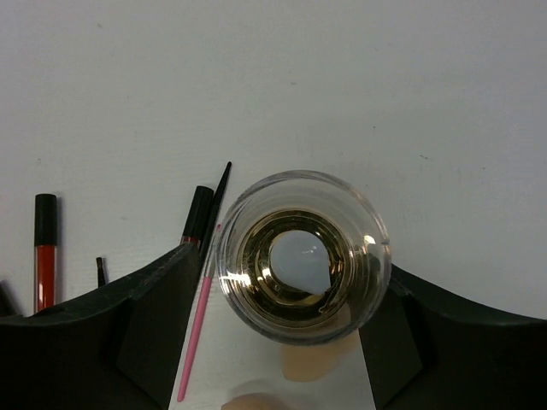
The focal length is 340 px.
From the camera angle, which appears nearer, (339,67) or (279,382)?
(279,382)

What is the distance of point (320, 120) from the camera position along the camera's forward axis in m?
0.27

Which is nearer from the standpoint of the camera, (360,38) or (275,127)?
(275,127)

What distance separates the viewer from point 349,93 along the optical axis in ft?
0.91

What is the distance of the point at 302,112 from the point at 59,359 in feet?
0.81

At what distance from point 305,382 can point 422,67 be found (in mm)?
266

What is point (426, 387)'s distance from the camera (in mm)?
66

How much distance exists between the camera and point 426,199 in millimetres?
254

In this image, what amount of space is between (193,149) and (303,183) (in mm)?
194

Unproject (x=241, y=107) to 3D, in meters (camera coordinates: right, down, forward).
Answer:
(-0.024, -0.078, 0.273)

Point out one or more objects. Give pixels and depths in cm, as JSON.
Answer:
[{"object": "black-capped pencil", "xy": [220, 191], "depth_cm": 25.1}, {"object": "amber bottle", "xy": [301, 256], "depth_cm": 8.8}, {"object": "peach sponge", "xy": [314, 362], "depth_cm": 19.9}, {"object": "pink stick", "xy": [198, 329], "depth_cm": 22.7}]

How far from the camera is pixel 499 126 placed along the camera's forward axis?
0.890ft

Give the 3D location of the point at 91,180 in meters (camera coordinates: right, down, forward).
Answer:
(-0.137, -0.018, 0.255)

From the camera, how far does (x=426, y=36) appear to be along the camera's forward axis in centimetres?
29.4

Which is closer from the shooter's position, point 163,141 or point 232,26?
point 163,141

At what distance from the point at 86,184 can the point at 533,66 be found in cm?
38.2

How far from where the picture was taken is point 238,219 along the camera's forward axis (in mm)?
89

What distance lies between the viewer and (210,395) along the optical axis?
0.22 m
